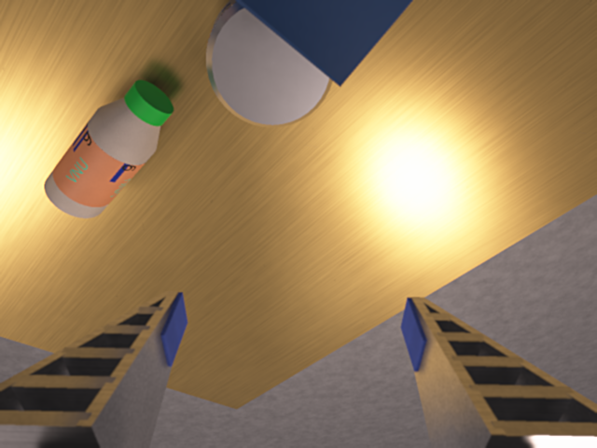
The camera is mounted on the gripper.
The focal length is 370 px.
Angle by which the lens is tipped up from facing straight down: 41°
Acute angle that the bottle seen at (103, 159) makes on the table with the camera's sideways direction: 44°
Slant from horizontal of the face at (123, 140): 24°
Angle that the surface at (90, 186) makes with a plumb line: 85°
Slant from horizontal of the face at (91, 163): 16°
